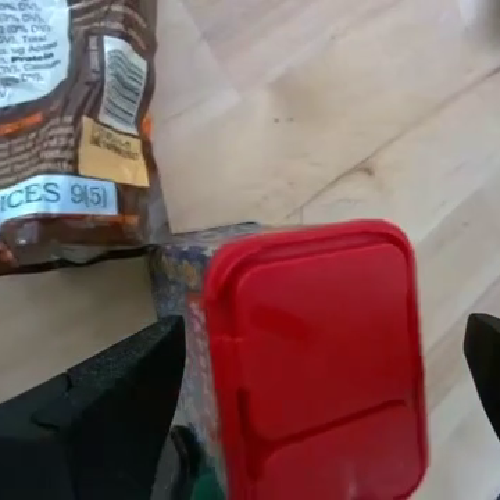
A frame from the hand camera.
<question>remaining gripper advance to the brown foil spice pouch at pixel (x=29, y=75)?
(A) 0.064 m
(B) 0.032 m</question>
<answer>B</answer>
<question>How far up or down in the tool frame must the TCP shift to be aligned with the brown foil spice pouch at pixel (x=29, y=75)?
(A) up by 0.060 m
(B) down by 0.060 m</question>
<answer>A</answer>
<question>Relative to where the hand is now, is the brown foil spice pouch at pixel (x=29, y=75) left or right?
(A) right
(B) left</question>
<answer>B</answer>
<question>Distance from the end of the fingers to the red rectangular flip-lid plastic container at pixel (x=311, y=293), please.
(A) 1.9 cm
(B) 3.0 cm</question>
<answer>B</answer>
